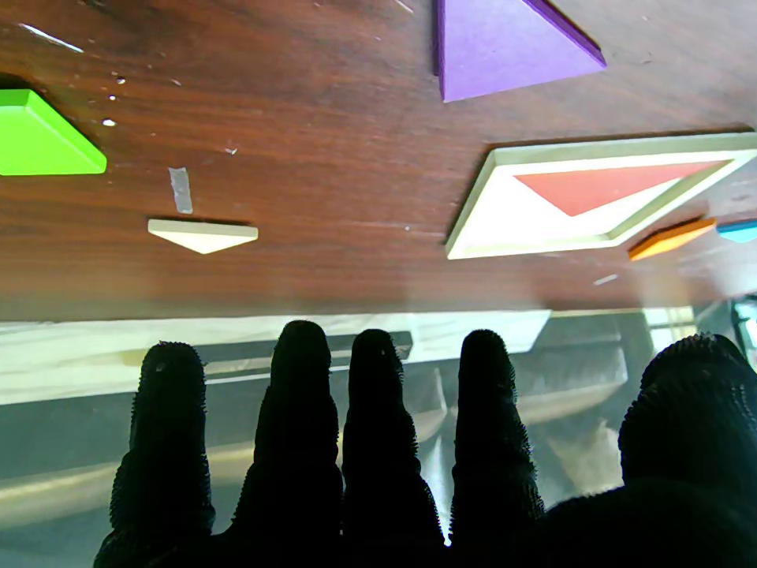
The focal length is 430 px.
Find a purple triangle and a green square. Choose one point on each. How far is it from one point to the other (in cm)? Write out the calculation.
Purple triangle: pixel (513, 46), depth ≈ 15.6 cm
Green square: pixel (1, 125), depth ≈ 16.7 cm
Difference in the image plane ≈ 19.9 cm
Depth difference = 16.7 - 15.6 = 1.1 cm
Straight-line distance = √(difference in the image plane² + depth difference²) = √(19.9² + 1.1²) = 19.9 cm
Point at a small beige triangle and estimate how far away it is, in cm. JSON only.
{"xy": [205, 237], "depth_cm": 29.8}
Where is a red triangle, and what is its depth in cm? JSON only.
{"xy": [580, 190], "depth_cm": 27.6}
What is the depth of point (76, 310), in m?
0.48
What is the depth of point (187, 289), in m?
0.45
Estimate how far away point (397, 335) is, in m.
0.70
